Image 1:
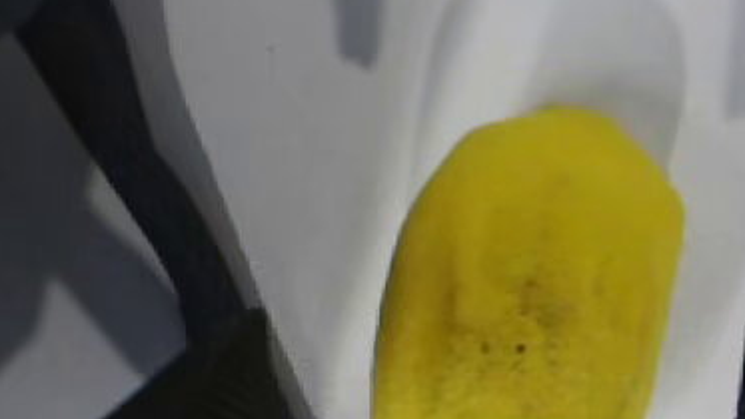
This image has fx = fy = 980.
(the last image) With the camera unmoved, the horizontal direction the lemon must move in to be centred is left.
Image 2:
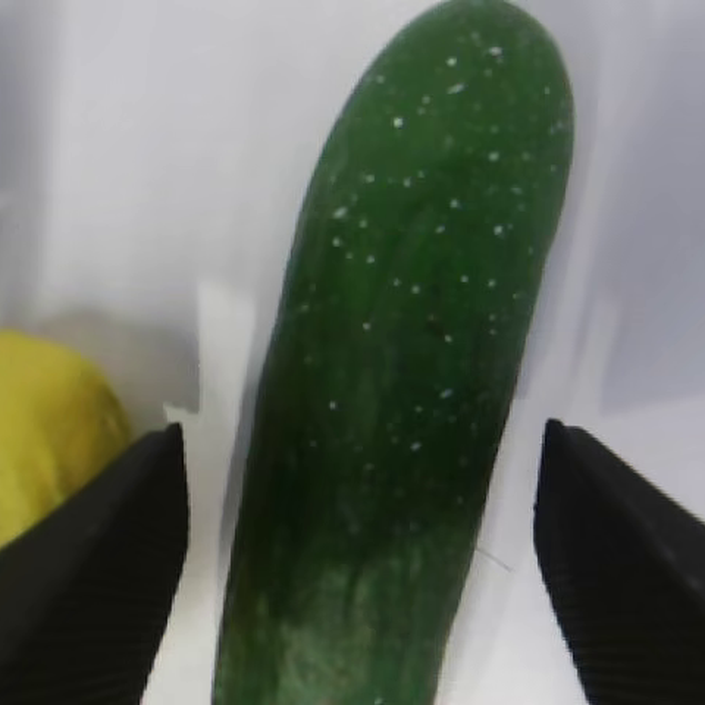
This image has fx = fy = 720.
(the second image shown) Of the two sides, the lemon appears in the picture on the left.
